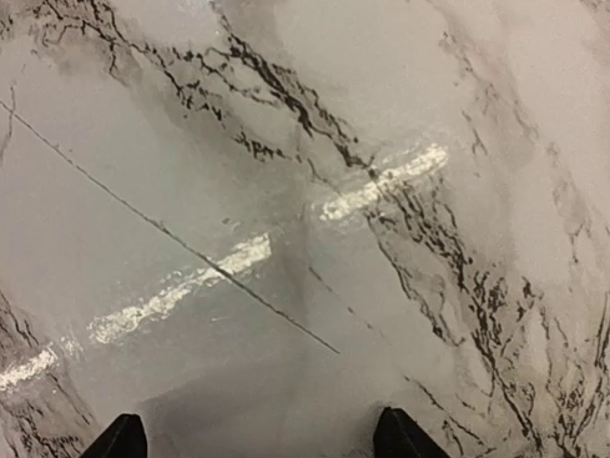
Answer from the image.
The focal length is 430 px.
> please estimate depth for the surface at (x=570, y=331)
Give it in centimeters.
The distance from the camera to the surface at (x=570, y=331) is 10.1 centimeters.
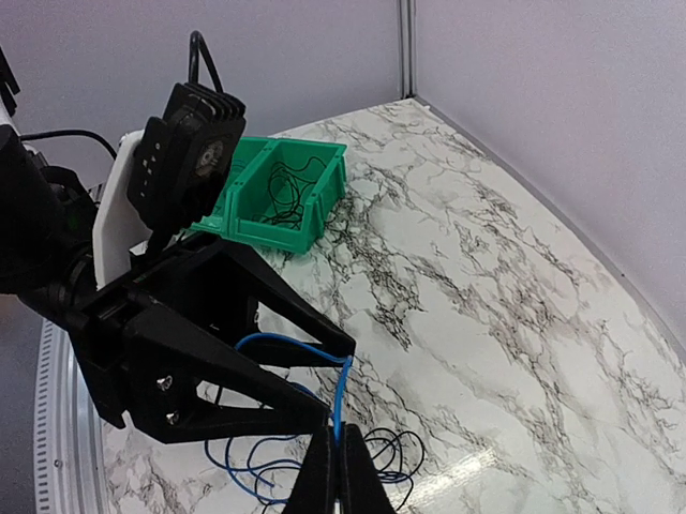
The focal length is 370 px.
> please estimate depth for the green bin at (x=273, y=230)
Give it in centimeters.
The distance from the camera to the green bin at (x=273, y=230) is 48.4 centimeters.
